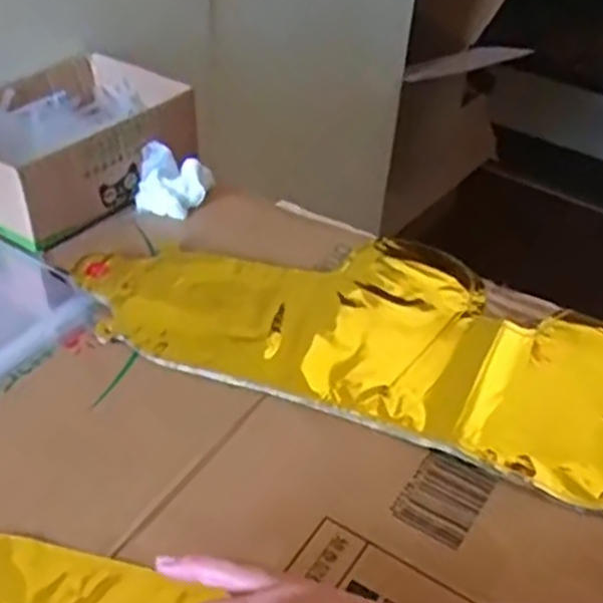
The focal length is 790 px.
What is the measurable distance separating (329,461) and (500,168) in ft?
6.245

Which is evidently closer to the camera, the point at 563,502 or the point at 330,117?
the point at 563,502

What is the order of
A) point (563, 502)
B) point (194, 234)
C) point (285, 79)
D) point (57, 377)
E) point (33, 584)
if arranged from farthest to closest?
point (285, 79)
point (194, 234)
point (57, 377)
point (563, 502)
point (33, 584)

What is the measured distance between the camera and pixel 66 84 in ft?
2.320

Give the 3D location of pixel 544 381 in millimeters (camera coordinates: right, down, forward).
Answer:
(150, 50, 496)

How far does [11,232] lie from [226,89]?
100.2 centimetres

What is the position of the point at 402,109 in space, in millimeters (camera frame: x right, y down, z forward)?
(175, -332, 1397)

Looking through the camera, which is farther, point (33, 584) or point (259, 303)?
point (259, 303)

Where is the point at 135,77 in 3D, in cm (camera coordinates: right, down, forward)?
(-14.5, -19.6, 69.3)

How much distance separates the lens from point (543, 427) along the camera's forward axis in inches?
18.61

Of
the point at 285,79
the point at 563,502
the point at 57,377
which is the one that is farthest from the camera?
the point at 285,79

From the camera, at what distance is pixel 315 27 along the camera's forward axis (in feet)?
4.460

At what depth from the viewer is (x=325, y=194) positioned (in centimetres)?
157.6

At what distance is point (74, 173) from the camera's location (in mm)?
585

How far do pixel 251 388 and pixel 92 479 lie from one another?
11.0 cm

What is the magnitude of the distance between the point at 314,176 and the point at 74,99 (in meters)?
0.881

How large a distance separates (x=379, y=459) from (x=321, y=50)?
1.070m

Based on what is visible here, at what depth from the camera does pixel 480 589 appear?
39.2 centimetres

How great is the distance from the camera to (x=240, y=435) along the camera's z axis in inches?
17.72

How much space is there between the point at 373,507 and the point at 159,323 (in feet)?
0.624

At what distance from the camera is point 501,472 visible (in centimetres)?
44.4

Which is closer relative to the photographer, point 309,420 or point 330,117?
point 309,420

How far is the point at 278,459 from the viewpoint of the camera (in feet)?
1.447
